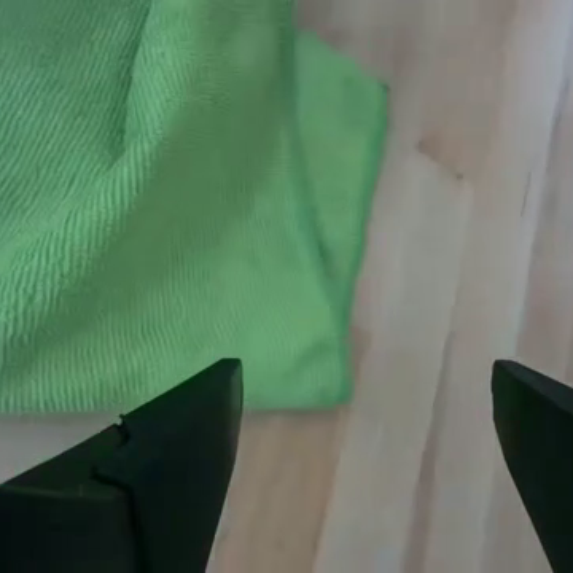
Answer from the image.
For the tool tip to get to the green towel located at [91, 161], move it 9.2 cm left, 3.7 cm up and 8.9 cm forward.
